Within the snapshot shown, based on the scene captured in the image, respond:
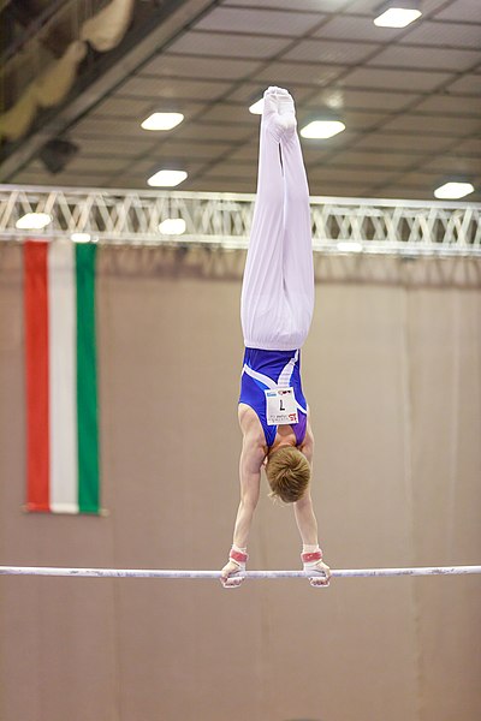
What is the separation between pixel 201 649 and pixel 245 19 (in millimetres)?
3895

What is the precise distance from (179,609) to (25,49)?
12.2ft

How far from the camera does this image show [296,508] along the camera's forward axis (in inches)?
354

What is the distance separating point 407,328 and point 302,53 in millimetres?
1932

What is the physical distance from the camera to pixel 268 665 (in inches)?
529

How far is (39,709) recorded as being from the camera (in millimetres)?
12863

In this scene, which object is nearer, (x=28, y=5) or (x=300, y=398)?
(x=300, y=398)

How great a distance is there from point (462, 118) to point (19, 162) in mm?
3211

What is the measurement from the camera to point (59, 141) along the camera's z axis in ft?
50.1

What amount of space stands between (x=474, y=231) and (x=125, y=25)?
4094 millimetres

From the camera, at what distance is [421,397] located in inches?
565

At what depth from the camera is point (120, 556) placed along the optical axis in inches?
522

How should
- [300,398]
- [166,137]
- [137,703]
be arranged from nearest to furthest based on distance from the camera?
[300,398]
[137,703]
[166,137]

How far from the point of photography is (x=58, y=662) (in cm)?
1295

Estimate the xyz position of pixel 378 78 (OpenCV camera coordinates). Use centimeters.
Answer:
(93, -191, 1481)

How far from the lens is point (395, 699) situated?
13.7 m

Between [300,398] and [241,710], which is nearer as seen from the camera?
[300,398]

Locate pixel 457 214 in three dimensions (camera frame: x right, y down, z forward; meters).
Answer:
(1.44, -0.97, 14.53)

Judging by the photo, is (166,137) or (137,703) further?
(166,137)

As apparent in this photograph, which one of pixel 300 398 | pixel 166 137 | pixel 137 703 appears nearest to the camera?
pixel 300 398

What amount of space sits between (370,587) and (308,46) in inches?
138

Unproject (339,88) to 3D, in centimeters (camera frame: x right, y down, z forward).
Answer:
(68, -188, 1509)

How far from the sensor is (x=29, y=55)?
1405 centimetres
